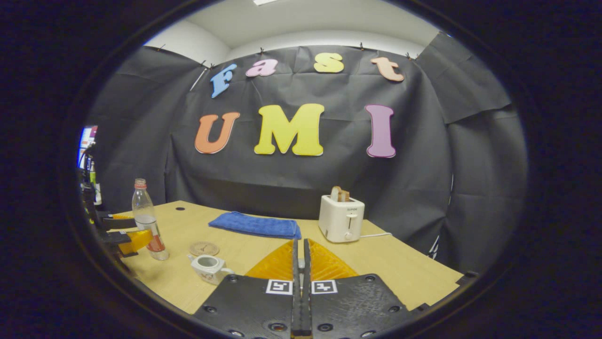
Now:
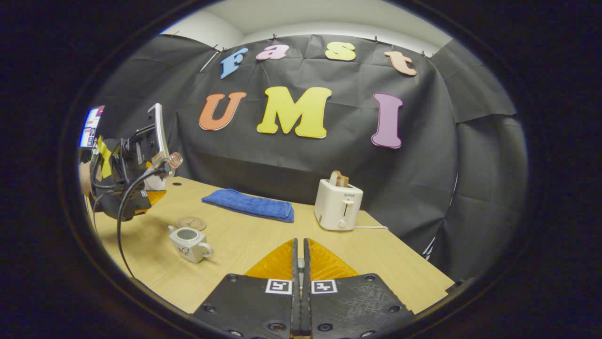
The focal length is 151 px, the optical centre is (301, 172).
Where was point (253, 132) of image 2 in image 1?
[251, 154]
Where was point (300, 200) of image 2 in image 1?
[304, 217]
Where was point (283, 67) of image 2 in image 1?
[274, 83]
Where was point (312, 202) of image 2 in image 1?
[316, 217]
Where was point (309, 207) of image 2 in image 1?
[313, 222]
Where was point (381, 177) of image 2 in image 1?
[380, 186]
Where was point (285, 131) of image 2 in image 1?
[282, 151]
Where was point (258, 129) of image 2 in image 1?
[256, 150]
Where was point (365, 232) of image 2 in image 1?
[370, 240]
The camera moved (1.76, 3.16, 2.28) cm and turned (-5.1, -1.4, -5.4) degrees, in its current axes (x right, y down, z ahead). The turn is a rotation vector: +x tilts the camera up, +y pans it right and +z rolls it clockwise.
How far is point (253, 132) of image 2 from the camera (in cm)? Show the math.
Match in image 1: (251, 154)
Lens distortion: too large to triangulate
Estimated depth ≈ 74.8 cm
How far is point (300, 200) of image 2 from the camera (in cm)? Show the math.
Match in image 1: (304, 217)
Lens distortion: too large to triangulate
Estimated depth ≈ 74.3 cm
